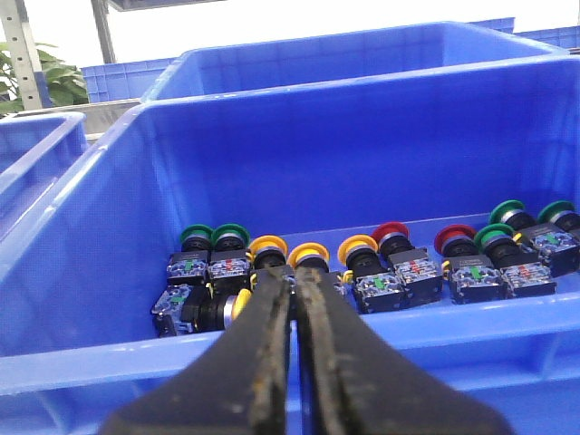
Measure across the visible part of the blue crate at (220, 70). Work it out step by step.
Real size ≈ 43.4 cm
Opposite edges: (159, 77), (515, 37)
Size in pixels = √((515 − 159)² + (77 − 37)²) = 358 px
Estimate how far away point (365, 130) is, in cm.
43.3
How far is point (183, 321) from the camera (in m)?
0.35
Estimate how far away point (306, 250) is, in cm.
40.8
